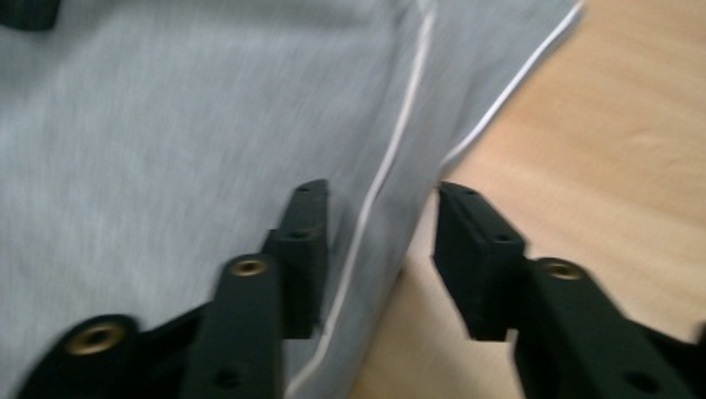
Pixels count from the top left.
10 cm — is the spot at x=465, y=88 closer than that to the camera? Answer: Nope.
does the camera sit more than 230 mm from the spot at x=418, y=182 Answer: Nope.
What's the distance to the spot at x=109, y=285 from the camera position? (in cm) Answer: Its depth is about 10.6 cm.
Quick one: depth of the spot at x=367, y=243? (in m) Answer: It's roughly 0.106 m from the lens.
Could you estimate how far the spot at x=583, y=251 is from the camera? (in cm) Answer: Close to 12.7 cm.
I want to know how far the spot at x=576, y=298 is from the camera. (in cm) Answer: 6.1 cm from the camera.
